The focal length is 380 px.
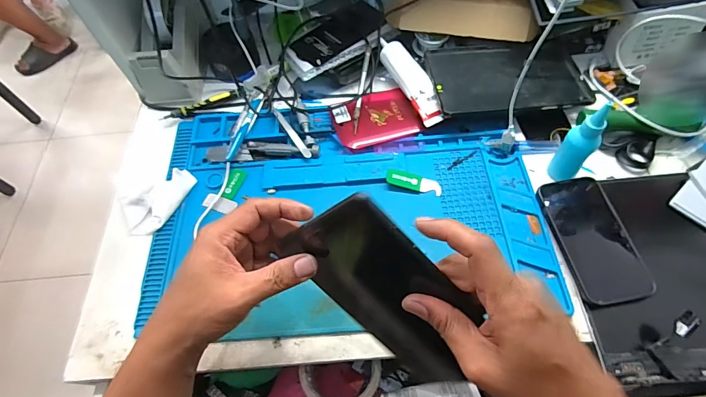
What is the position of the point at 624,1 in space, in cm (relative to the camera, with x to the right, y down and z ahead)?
(37.3, -27.1, 52.2)

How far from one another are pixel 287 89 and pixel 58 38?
6.163ft

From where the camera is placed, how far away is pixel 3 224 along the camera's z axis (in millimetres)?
1384

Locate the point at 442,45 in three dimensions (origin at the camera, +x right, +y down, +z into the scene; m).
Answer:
(0.140, -0.240, 0.595)

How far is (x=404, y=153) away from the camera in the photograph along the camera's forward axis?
0.512 metres

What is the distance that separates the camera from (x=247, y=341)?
1.356ft

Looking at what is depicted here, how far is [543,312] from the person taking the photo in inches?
9.51

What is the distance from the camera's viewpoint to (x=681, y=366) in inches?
14.32

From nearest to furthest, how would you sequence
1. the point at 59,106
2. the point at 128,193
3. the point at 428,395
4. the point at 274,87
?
the point at 428,395 → the point at 128,193 → the point at 274,87 → the point at 59,106

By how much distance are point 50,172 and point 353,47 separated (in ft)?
4.803

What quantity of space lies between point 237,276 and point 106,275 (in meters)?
0.271

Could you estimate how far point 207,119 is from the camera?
56.5 cm

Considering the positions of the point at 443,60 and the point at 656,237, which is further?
the point at 656,237

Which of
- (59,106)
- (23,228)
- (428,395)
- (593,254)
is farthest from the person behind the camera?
(59,106)

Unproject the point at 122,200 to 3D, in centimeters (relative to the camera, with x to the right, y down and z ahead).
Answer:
(-30.1, 0.3, 49.7)

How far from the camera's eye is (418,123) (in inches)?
20.63

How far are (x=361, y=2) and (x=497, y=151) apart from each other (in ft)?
1.150

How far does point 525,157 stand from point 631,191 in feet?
1.464

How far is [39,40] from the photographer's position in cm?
170.7

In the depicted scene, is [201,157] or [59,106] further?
[59,106]

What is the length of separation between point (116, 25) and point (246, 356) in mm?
478

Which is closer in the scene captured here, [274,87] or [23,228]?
[274,87]

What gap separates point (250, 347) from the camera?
16.17 inches
